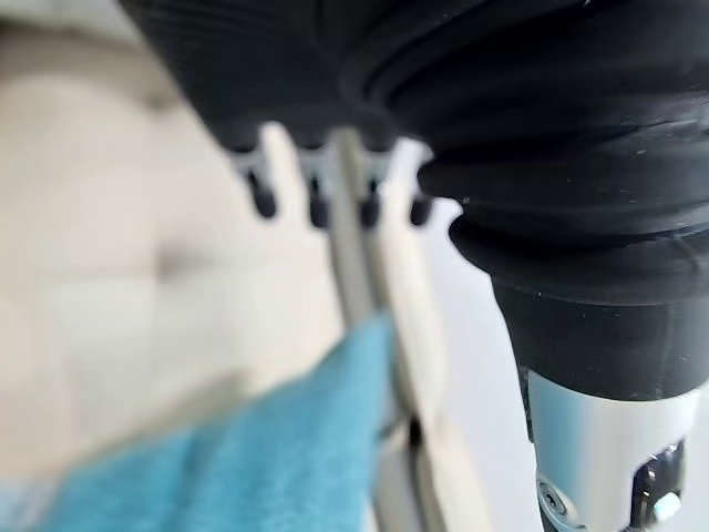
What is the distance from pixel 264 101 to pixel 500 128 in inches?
2.21

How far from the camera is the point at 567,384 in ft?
0.317

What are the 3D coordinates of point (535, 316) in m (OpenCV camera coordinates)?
(0.046, 0.008, 0.093)

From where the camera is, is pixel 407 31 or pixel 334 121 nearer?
pixel 407 31

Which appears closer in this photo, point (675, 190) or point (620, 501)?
point (675, 190)

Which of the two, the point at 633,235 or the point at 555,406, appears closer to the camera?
the point at 633,235

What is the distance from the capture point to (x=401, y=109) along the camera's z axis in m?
0.070

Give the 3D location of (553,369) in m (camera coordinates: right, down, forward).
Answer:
(0.054, 0.023, 0.098)

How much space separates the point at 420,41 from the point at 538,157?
28mm

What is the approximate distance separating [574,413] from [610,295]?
5.0 centimetres

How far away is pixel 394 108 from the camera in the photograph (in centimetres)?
7.1

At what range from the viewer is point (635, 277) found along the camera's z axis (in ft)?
0.210

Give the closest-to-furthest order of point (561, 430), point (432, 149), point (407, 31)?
1. point (407, 31)
2. point (432, 149)
3. point (561, 430)

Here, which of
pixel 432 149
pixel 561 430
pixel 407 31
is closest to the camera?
pixel 407 31

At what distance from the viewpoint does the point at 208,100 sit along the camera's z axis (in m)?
0.086

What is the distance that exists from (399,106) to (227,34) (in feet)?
0.117

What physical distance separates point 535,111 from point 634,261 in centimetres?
3.3

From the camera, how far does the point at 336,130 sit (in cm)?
10.1

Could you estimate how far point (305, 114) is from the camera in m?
0.090

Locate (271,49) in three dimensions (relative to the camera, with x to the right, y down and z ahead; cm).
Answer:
(-1.8, -4.7, 6.9)

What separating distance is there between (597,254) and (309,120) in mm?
75

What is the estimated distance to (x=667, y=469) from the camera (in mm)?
108

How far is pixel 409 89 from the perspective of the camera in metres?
0.066
